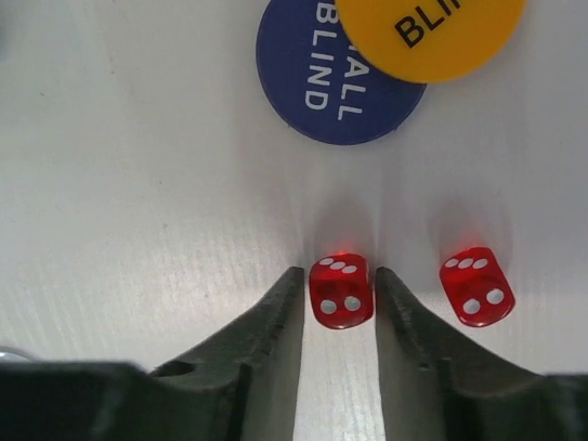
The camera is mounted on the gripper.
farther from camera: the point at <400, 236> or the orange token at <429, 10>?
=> the point at <400, 236>
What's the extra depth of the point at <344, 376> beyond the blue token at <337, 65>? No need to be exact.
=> 4 cm
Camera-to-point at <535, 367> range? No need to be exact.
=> 15 cm
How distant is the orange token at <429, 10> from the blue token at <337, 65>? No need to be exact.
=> 3 cm
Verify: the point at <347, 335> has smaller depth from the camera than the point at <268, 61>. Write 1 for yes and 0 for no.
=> 0
